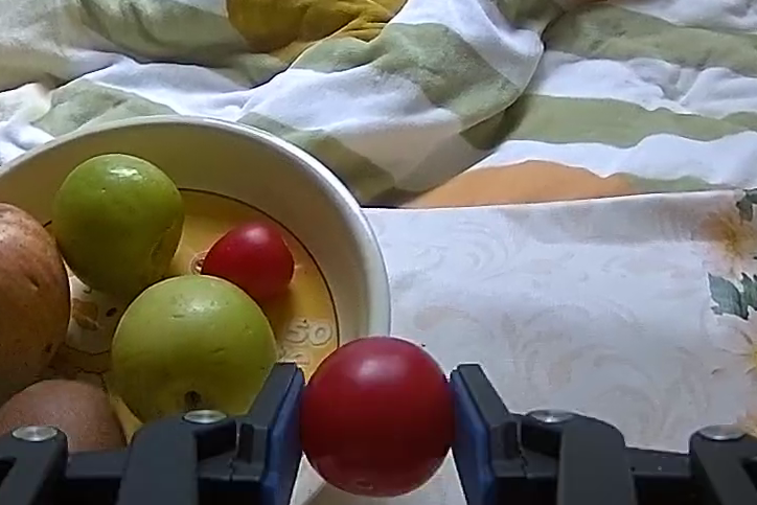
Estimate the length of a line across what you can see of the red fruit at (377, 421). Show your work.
True size ≈ 2.8 cm
Edges: (377, 337), (377, 497)
Apparent size = 497 − 337 = 160 px
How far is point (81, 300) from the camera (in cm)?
29.5
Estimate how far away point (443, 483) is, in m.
0.243
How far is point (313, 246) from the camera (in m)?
0.293
